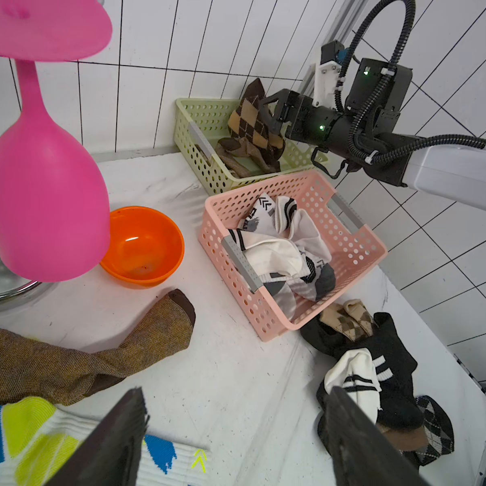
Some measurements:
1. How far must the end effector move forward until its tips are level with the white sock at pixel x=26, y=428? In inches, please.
approx. 3.2 in
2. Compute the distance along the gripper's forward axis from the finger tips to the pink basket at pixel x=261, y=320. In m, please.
approx. 0.228 m
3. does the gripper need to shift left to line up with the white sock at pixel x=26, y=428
yes
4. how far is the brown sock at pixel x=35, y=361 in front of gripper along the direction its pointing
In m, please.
approx. 0.118 m
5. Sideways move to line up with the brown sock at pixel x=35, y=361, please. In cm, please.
left: 17.9 cm
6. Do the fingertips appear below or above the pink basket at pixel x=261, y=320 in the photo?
below
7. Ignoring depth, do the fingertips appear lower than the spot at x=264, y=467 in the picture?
no
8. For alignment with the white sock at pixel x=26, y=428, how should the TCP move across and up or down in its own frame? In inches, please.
left: 6.9 in, then down: 6.1 in
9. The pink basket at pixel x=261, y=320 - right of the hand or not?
yes
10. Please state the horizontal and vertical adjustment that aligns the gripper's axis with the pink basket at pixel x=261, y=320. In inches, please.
right: 1.9 in, then down: 6.7 in
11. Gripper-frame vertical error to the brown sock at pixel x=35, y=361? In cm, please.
down: 11.8 cm
